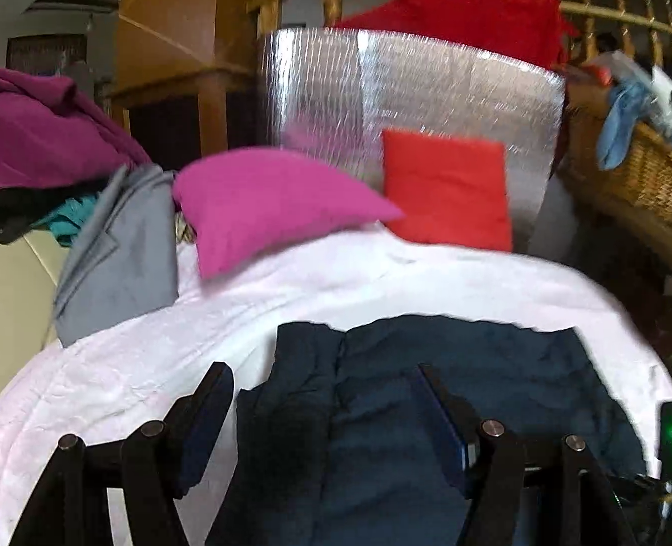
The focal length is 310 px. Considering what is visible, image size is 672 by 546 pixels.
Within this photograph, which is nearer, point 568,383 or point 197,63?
point 568,383

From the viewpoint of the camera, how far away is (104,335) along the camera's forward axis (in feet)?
1.346

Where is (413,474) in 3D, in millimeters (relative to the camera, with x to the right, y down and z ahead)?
(66, 163, 208)

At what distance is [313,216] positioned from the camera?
0.527m

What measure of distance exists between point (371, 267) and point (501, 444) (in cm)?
54.9

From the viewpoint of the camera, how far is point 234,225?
0.468 meters

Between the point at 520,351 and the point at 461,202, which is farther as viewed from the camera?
the point at 461,202

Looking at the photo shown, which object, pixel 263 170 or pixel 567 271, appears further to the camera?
pixel 567 271

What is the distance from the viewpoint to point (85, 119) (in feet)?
1.586

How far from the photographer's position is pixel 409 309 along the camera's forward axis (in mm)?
516

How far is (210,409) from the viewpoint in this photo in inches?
3.33

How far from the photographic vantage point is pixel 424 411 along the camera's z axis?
9.3 cm

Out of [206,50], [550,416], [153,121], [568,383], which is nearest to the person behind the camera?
[550,416]

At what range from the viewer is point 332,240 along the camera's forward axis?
0.607 metres

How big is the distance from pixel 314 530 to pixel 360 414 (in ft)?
0.393

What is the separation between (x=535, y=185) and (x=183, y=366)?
1.138m

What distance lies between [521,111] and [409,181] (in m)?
0.488

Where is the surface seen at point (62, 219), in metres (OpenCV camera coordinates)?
(-0.532, -0.115, 0.420)

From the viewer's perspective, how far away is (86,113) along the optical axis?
0.509 m

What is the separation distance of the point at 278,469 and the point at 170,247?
48.2 centimetres

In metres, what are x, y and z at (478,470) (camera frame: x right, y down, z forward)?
(0.037, 0.049, 0.061)

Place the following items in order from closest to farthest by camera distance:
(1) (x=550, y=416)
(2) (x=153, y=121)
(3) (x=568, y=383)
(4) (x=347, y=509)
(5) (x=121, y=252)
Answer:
(4) (x=347, y=509)
(1) (x=550, y=416)
(3) (x=568, y=383)
(5) (x=121, y=252)
(2) (x=153, y=121)

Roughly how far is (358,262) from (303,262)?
109 mm
